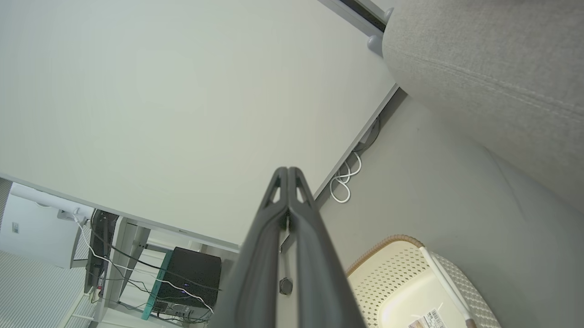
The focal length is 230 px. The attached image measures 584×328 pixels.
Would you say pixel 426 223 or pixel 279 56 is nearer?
pixel 426 223

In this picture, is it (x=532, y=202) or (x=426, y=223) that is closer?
(x=532, y=202)

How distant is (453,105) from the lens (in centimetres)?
26.2

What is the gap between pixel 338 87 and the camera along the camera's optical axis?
2.326 feet

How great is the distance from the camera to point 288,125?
757 millimetres

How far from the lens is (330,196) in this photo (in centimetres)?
96.2

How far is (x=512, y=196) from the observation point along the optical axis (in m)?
0.414

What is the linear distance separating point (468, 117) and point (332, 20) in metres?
0.510

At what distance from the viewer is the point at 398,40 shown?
1.102 feet

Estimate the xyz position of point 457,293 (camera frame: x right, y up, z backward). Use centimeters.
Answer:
(23.3, -18.4, -30.7)

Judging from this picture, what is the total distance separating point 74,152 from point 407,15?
39.22 inches

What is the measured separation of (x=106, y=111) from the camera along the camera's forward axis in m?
0.660

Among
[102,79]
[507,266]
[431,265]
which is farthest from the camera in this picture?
[102,79]

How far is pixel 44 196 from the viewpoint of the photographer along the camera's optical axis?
79.9 centimetres

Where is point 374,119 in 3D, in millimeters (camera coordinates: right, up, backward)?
(290, 159, -782)

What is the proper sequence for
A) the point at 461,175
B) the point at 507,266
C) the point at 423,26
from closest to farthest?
the point at 423,26, the point at 507,266, the point at 461,175

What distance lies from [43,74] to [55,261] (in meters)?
0.820

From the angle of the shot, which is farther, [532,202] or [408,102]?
[408,102]

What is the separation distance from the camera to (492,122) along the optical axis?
209mm

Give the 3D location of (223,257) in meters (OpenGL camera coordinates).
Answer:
(-0.669, -0.911, -2.166)

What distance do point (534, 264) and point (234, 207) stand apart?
85.4 centimetres

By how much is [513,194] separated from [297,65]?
59.3 centimetres

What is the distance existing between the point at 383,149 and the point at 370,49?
329mm
